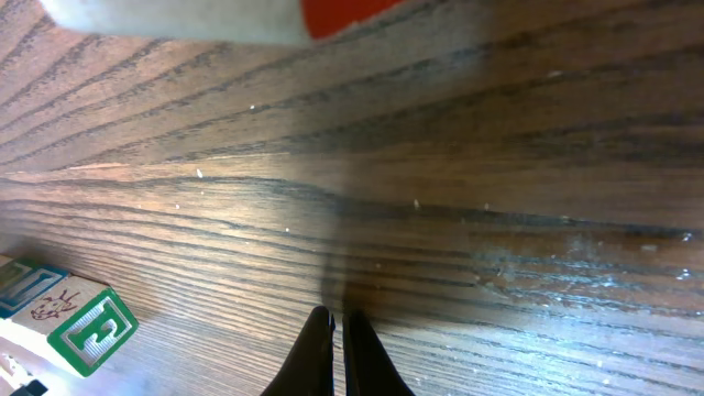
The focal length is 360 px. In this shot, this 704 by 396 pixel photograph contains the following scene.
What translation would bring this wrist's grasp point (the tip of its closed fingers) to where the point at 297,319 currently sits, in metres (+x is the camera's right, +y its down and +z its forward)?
(-0.016, 0.003, 0.016)

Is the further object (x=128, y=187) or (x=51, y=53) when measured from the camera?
(x=128, y=187)

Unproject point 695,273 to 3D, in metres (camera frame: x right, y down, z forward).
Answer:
(0.052, 0.012, 0.053)

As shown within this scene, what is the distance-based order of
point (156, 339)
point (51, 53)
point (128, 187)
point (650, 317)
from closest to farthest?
1. point (650, 317)
2. point (51, 53)
3. point (128, 187)
4. point (156, 339)

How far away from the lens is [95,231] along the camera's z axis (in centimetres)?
13.8

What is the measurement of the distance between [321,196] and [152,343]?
0.173 m

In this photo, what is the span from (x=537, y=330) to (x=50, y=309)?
0.195m

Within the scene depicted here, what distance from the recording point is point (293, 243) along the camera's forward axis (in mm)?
90

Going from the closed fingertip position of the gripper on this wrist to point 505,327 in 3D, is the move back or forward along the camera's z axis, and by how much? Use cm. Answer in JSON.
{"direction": "back", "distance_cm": 1.9}

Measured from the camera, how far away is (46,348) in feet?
0.502

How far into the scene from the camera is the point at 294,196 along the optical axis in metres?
0.080

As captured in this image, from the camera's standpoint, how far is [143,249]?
12.8 cm

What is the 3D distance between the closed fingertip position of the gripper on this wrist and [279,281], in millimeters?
24

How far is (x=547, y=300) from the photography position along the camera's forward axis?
0.067 m

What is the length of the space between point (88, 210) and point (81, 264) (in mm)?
55

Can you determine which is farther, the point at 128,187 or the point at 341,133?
the point at 128,187

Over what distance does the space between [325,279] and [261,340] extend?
55 mm

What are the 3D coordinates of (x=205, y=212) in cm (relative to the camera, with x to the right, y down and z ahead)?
(-4.0, 0.5, 9.9)

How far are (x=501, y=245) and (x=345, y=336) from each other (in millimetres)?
51

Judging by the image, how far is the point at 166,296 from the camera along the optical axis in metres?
0.145

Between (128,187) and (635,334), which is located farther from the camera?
(128,187)

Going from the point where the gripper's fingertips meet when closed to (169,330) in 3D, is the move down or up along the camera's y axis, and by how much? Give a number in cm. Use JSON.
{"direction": "down", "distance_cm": 2.8}

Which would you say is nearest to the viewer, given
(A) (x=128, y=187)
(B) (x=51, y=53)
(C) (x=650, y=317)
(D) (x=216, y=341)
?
(C) (x=650, y=317)

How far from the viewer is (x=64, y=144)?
0.111m

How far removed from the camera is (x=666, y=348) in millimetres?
62

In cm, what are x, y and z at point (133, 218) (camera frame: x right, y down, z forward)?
(-7.2, 0.7, 11.8)
